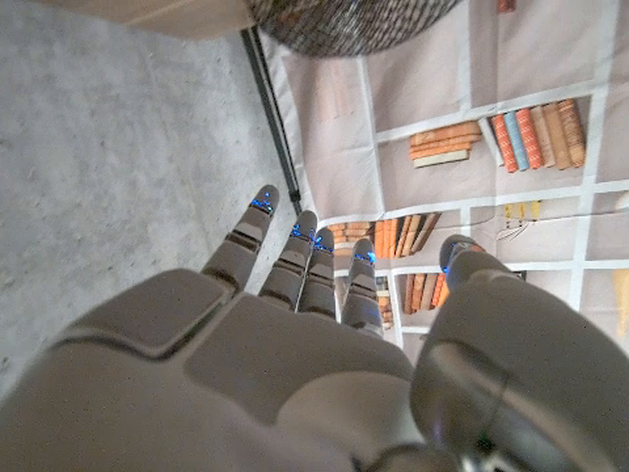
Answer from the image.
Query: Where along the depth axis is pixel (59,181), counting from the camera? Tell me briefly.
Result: 397mm, roughly.
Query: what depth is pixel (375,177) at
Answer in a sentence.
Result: I'd say 630mm.
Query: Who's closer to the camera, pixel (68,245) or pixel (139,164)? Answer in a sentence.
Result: Pixel (68,245) is nearer.
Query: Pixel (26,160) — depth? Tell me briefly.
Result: Roughly 370mm.
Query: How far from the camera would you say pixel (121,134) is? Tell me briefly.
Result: 473mm or so.
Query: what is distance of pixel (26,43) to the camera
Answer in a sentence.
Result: Its depth is about 378mm.
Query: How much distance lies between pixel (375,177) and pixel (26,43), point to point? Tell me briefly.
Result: About 542mm.
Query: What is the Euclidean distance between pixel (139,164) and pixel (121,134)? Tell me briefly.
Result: Somewhere around 46mm.
